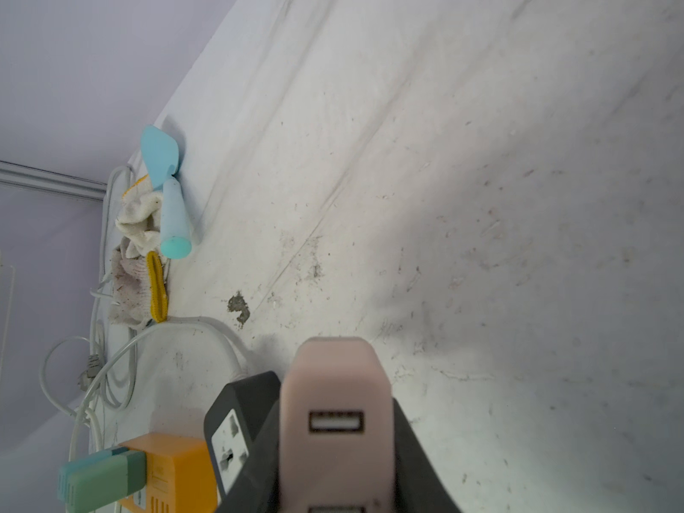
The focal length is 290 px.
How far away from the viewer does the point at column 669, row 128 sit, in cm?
Close to 8.8 cm.
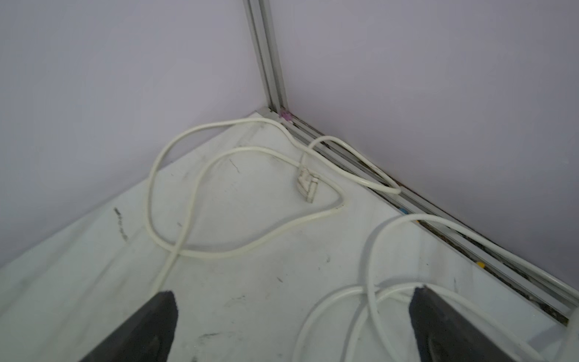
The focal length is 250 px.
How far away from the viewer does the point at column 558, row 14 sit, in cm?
Close to 17.0 cm.
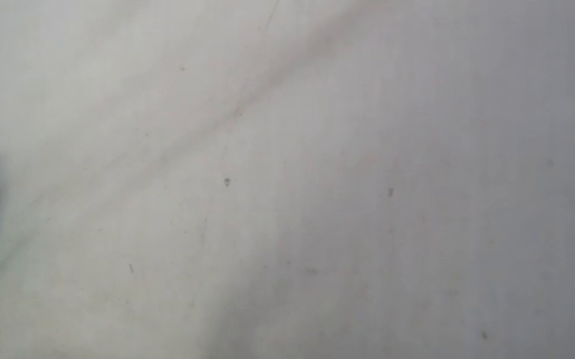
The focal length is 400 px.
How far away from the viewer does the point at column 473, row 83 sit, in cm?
Close to 9.6 cm.
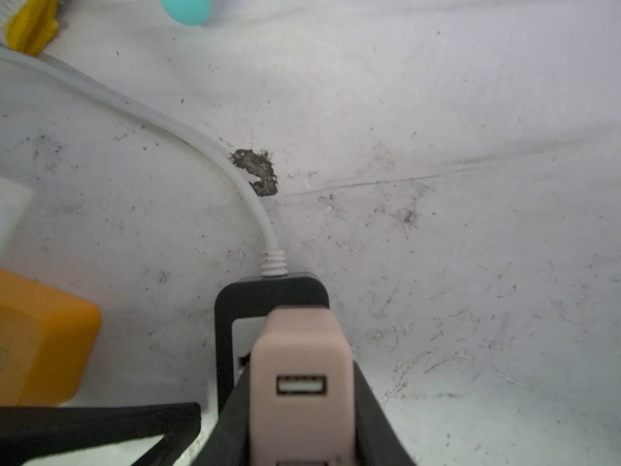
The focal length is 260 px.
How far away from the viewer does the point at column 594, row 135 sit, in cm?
Close to 15.9 cm.
